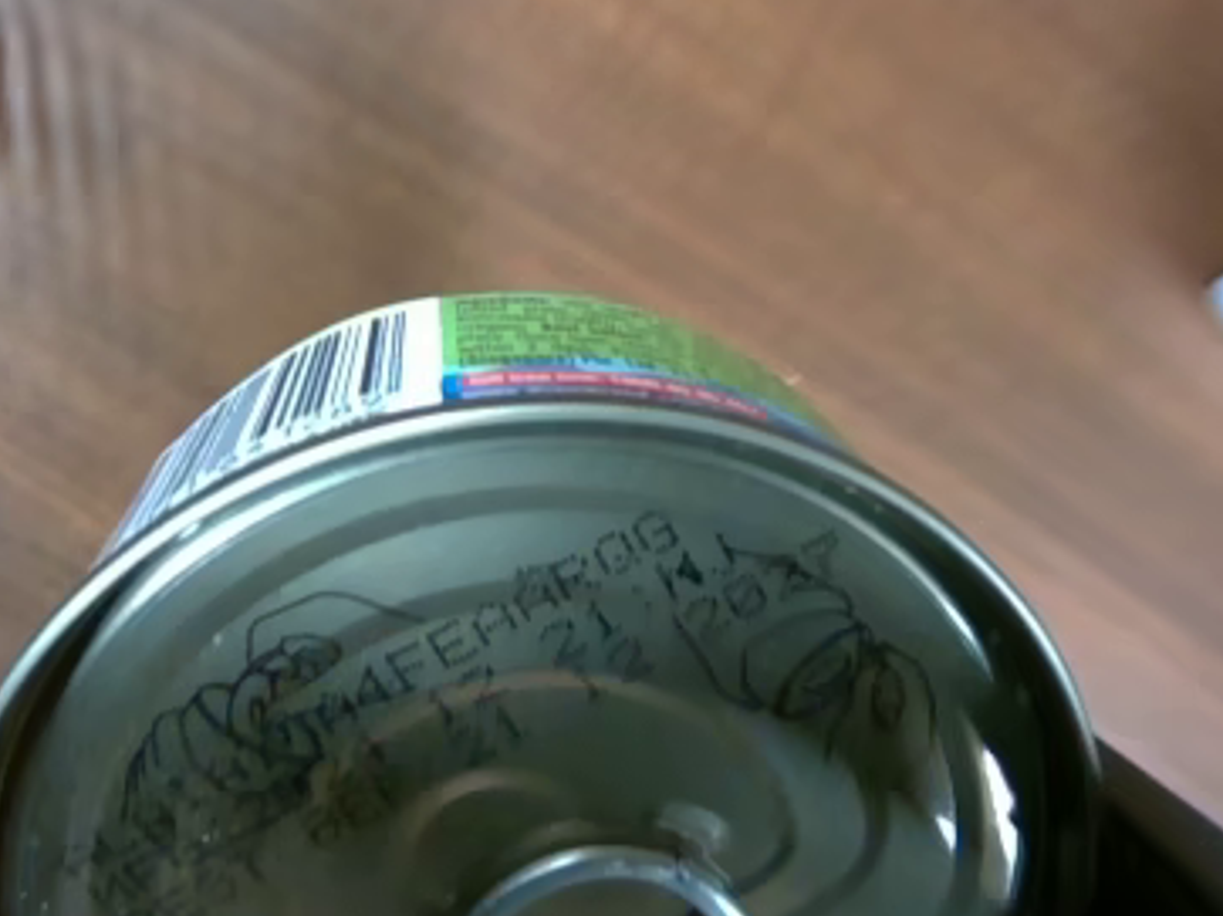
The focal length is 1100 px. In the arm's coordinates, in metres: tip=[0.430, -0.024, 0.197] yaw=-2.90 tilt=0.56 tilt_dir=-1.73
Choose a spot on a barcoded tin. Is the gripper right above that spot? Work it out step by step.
Barcoded tin: pixel (525, 687)
Going straight down, the gripper lands at: (542, 762)
Error right in the image ≈ -0.006 m
Error up in the image ≈ 0.012 m
Image right, in the arm's axes = (cos(yaw), sin(yaw)) = (cos(-2.90), sin(-2.90)) = (-0.971, -0.239)
Image up, in the arm's axes = (-sin(yaw), cos(yaw)) = (0.239, -0.971)
Move = error right * image right + error up * image up = -0.006 * (-0.971, -0.239) + 0.012 * (0.239, -0.971) = (0.009, -0.010) m
Goal = tip + move = (0.430, -0.024) + (0.009, -0.010) = (0.439, -0.034) m
Length of the move = sqrt(0.009^2 + (-0.010)^2) = 0.013 m
Lined up (within 0.02 m)? 0.013 < 0.02, so yes
